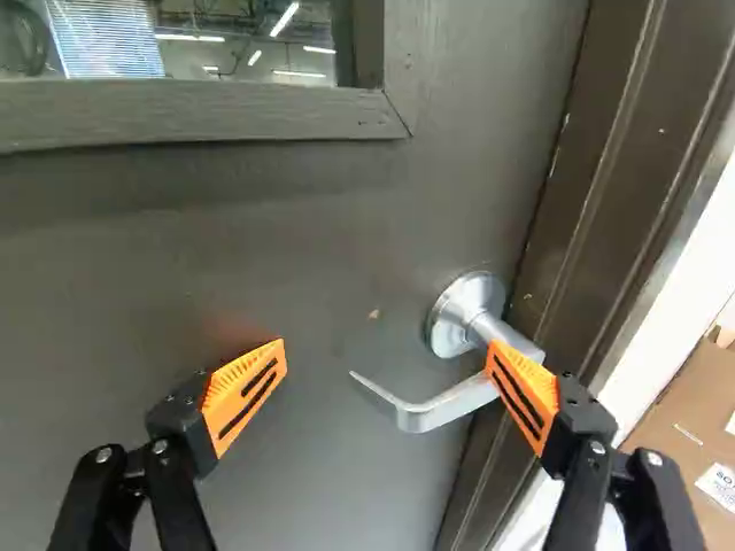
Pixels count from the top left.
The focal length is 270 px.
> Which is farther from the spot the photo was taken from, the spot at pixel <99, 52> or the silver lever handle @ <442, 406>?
The silver lever handle @ <442, 406>.
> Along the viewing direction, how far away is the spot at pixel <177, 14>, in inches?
~4.0 in.
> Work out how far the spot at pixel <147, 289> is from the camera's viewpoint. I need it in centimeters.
~12.3 cm.
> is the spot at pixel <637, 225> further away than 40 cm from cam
No.
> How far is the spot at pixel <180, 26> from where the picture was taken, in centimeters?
~10.2 cm.
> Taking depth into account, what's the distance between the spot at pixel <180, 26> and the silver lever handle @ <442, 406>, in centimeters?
~21.9 cm.
